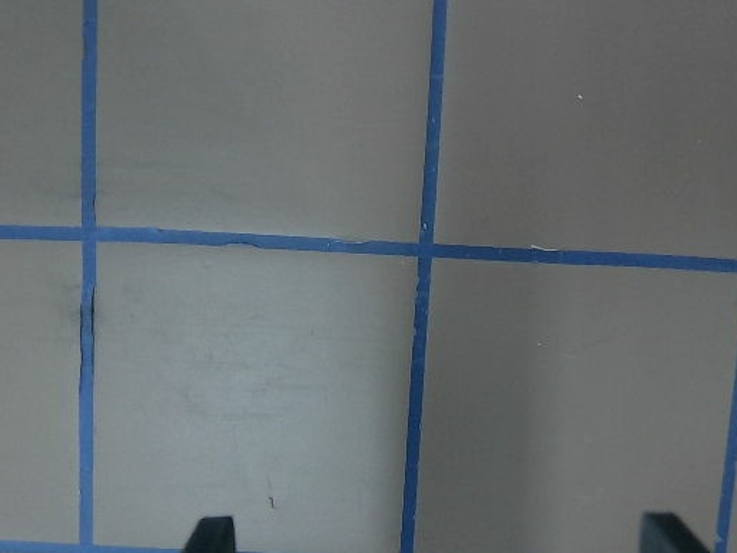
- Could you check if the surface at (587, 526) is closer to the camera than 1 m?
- yes
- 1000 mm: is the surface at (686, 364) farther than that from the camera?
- no
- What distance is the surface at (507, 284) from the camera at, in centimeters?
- Roughly 48.1 cm.
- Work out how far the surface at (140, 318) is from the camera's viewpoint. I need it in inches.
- Estimated at 19.1 in.
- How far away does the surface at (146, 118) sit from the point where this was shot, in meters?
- 0.472 m.
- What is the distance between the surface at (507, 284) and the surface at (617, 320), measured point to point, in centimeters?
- Roughly 8.6 cm.
